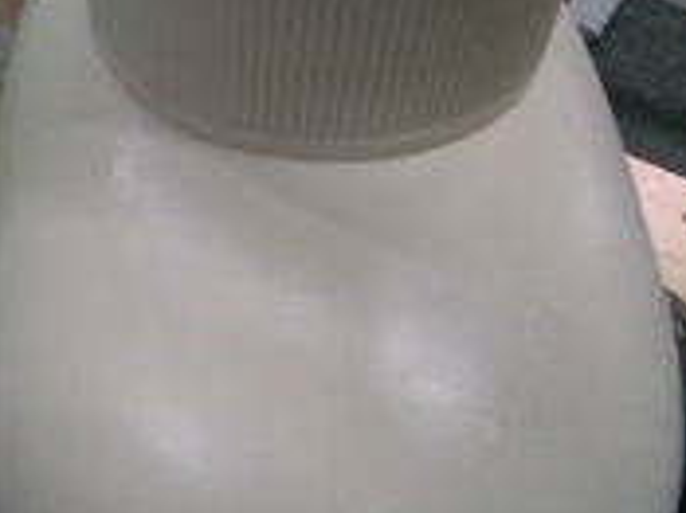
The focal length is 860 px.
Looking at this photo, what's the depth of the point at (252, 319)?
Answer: 2.4 in.
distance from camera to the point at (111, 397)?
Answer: 2.3 in.
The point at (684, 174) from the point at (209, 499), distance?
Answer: 51.1 in.
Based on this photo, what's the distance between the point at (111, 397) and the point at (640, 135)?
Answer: 51.8 in.
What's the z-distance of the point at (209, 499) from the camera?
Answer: 2.1 in.
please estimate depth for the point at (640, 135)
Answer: 50.8 in.
